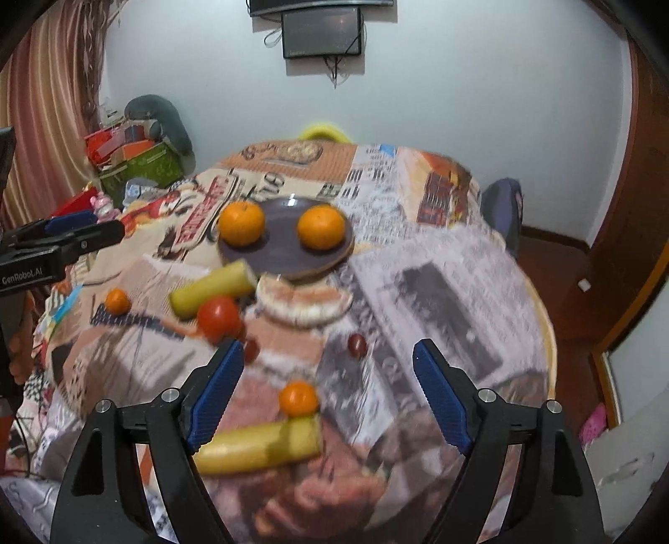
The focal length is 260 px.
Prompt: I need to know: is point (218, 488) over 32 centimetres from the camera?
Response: no

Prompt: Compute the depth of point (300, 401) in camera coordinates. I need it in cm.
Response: From the lens, point (300, 401) is about 19.3 centimetres away.

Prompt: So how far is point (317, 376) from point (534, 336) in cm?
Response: The Euclidean distance from point (317, 376) to point (534, 336) measures 28.1 centimetres.

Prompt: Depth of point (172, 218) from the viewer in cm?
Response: Seen from the camera, point (172, 218) lies at a depth of 41.8 centimetres.

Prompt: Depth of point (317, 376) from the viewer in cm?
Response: The camera sees point (317, 376) at a depth of 23.1 centimetres.

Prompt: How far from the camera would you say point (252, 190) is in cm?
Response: The distance from the camera to point (252, 190) is 52.1 centimetres.

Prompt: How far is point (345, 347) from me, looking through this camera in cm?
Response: The camera sees point (345, 347) at a depth of 25.7 centimetres.

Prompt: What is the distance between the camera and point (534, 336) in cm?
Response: From the lens, point (534, 336) is about 25.0 centimetres away.

